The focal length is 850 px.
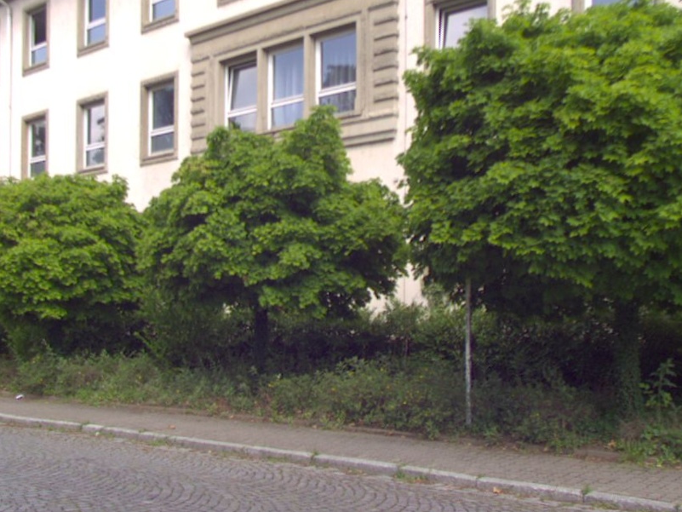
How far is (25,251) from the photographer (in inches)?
607

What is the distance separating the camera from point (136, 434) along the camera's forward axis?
11588mm

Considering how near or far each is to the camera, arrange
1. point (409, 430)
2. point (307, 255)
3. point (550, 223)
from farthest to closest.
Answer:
point (307, 255) > point (409, 430) > point (550, 223)

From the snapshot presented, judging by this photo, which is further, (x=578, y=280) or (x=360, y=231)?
(x=360, y=231)

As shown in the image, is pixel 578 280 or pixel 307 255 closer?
pixel 578 280

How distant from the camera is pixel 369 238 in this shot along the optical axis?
40.7 feet

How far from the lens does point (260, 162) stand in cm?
1285

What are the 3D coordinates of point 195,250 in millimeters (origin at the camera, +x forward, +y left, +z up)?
(12656, 2204, 70)

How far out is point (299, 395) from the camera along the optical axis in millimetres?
12311

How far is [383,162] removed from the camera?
17.9 m

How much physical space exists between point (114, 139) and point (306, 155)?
39.4 ft

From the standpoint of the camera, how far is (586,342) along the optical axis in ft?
47.4

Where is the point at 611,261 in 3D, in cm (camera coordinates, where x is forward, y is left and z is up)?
(883, -266, -7)

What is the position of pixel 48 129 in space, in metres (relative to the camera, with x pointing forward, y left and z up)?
(25.39, 8.96, 3.76)

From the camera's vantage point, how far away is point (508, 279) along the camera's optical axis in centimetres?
1046

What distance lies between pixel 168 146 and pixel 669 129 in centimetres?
1565

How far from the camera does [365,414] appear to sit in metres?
11.6

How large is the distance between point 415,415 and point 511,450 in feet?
4.86

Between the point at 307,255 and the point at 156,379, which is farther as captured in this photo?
the point at 156,379

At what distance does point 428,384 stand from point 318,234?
2.89 m

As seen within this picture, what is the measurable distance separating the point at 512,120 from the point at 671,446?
3.71 m

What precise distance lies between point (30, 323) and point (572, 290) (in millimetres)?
11386

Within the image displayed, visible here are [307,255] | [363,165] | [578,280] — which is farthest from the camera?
[363,165]
